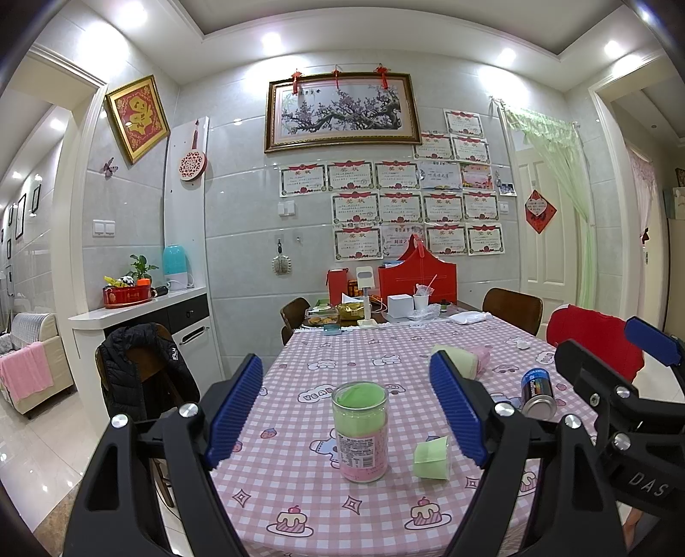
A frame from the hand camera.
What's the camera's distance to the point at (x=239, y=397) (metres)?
0.09
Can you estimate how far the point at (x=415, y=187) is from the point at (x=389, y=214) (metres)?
0.24
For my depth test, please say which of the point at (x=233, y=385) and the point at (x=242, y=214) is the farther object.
point at (x=242, y=214)
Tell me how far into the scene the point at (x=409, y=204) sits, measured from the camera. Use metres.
1.49
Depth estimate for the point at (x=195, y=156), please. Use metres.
1.38
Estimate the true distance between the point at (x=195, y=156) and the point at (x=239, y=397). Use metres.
1.82
